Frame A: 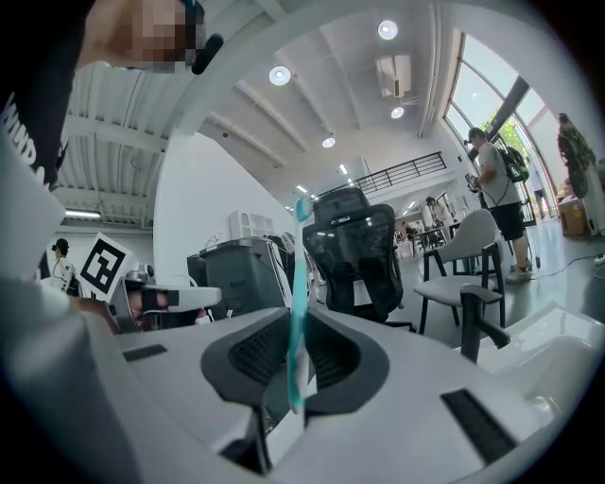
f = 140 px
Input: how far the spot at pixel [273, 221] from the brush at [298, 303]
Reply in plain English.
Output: The real-world distance between the spot at pixel [273, 221] and the brush at [298, 303] is approximately 3.31 m.
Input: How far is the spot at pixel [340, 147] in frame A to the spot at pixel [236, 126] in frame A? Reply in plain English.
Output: Straight-line distance, the spot at pixel [340, 147] in frame A to the spot at pixel [236, 126] in frame A: 3.98 m.
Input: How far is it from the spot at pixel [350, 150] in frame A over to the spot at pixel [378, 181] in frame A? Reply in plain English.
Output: The straight-line distance between the spot at pixel [350, 150] in frame A and the spot at pixel [378, 181] in frame A is 1.71 m.
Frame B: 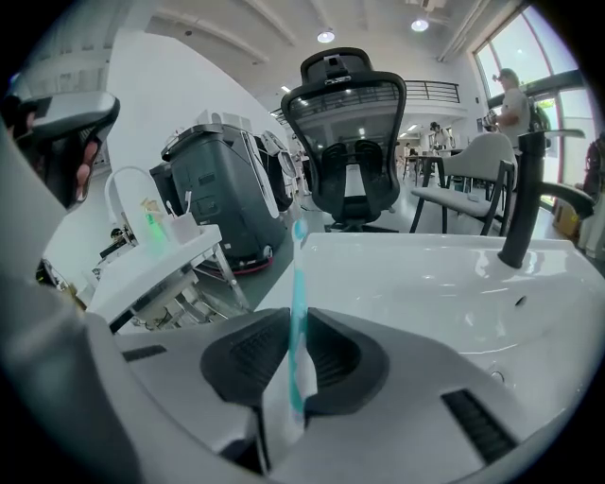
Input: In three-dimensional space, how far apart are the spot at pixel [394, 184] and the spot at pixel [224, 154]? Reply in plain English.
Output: Measured in 3D, the distance from the spot at pixel [394, 184] to the spot at pixel [224, 154] is 0.96 m.
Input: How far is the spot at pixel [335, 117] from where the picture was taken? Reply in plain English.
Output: The spot at pixel [335, 117] is at a depth of 0.48 m.
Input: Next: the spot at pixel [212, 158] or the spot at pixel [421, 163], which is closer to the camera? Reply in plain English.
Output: Of the spot at pixel [212, 158] and the spot at pixel [421, 163], the shallower in depth is the spot at pixel [212, 158].
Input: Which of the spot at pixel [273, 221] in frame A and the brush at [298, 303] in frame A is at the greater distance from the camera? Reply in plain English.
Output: Checking the spot at pixel [273, 221] in frame A against the brush at [298, 303] in frame A, the farther from the camera turns out to be the spot at pixel [273, 221] in frame A.
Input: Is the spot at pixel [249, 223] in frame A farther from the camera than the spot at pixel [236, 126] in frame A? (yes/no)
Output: no
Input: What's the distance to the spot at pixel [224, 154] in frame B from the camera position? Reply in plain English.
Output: The estimated depth of the spot at pixel [224, 154] in frame B from the camera is 0.71 m.
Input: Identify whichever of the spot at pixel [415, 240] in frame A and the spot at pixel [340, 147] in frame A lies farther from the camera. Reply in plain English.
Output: Measured from the camera, the farther of the spot at pixel [415, 240] in frame A and the spot at pixel [340, 147] in frame A is the spot at pixel [340, 147] in frame A.
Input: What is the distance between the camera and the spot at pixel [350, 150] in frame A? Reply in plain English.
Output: The camera is separated from the spot at pixel [350, 150] in frame A by 5.00 m.
